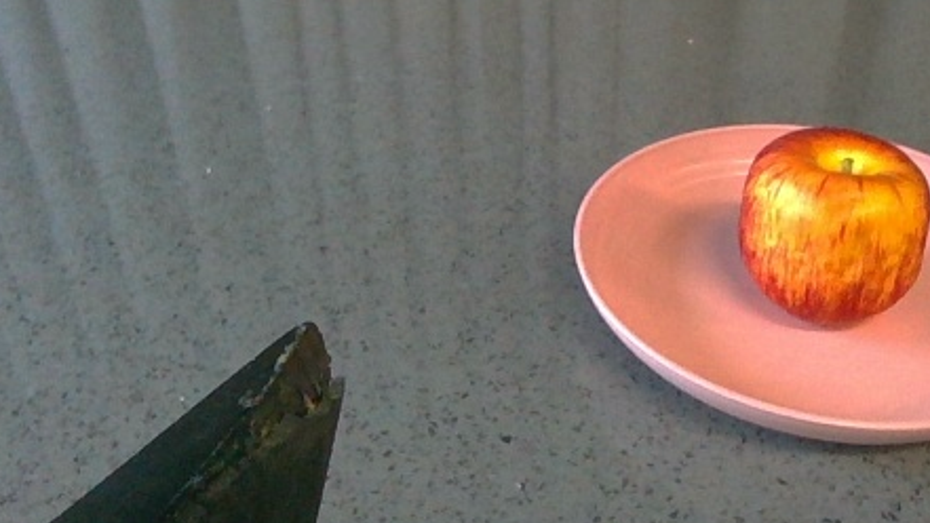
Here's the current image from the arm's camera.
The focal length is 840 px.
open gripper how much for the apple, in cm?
approx. 7 cm

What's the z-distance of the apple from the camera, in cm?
approx. 29 cm

